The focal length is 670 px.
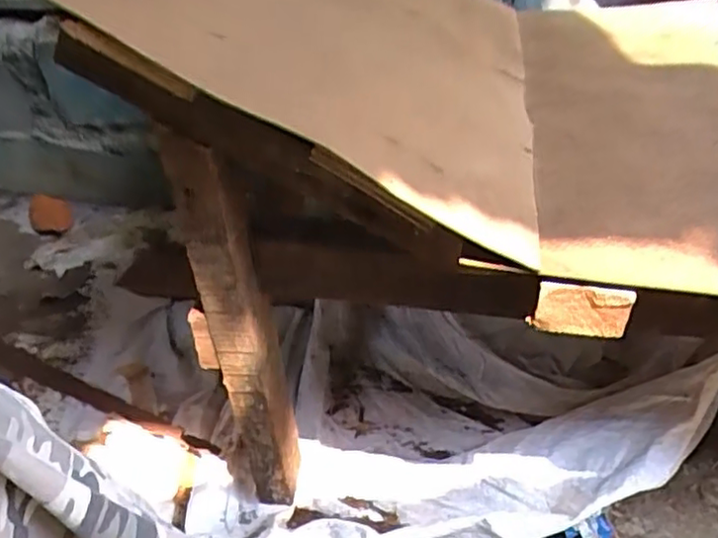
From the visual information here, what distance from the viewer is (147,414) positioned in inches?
33.32

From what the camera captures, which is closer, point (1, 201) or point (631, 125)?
point (631, 125)

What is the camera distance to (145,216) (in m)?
1.202

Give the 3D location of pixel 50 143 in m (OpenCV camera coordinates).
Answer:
(-0.578, -0.235, 1.250)

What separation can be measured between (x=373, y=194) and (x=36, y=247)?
37.45 inches

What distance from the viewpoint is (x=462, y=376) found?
31.74 inches

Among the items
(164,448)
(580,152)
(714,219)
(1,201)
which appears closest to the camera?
(714,219)

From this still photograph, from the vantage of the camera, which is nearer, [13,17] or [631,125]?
[631,125]

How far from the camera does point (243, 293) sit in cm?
55.4

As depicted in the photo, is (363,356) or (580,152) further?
(363,356)

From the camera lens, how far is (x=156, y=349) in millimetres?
917

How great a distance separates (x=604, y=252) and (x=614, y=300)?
37 mm

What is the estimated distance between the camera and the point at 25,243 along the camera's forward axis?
1217 mm

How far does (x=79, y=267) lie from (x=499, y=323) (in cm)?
73.2

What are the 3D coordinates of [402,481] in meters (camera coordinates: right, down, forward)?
(0.047, 0.231, 0.726)

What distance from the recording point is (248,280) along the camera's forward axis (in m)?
0.566

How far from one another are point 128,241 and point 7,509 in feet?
3.180

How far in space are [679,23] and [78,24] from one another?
0.752m

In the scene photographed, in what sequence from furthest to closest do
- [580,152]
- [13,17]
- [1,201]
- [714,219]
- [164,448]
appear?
[1,201] > [13,17] > [164,448] > [580,152] > [714,219]

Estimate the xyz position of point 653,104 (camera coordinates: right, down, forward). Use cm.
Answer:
(29.2, -16.3, 66.0)

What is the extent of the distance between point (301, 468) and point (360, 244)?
34.9cm

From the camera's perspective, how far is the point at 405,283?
53.3 cm

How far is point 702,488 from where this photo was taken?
2.348 feet
